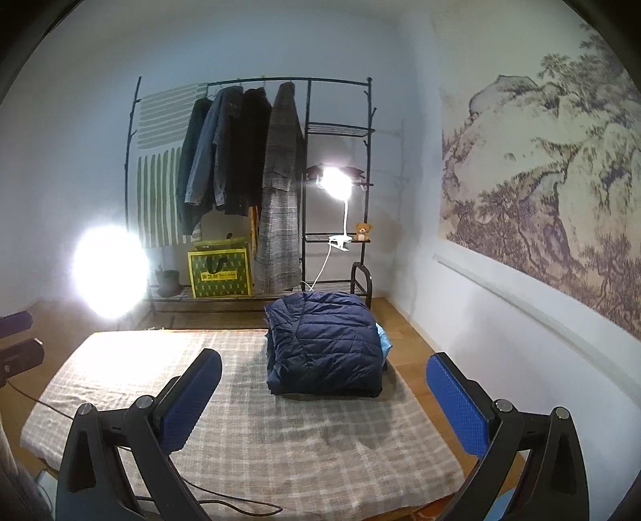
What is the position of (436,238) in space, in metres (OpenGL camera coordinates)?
(0.626, 0.203, -1.219)

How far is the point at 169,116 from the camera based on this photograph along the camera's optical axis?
0.90 metres

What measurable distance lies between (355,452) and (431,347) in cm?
101.4

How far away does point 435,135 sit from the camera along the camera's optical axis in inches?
42.99

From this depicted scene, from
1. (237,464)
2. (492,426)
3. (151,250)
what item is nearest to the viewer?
(492,426)

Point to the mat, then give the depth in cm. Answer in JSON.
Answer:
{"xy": [248, 437], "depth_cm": 42.5}

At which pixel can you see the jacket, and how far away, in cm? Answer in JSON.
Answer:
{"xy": [325, 341], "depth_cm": 59.3}

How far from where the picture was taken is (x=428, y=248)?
1302 millimetres

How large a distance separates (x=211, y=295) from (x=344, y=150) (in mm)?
1122

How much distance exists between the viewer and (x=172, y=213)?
112.4cm

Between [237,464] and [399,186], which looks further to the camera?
[399,186]

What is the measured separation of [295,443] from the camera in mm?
426

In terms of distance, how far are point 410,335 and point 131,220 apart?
1.79 m

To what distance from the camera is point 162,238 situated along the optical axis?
3.801 feet

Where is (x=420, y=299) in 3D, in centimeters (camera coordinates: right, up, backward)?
(60.3, -14.2, -139.3)

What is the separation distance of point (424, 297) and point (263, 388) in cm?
108.9

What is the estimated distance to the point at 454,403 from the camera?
8.4 cm

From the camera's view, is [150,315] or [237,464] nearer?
[237,464]

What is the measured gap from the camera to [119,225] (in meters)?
1.09
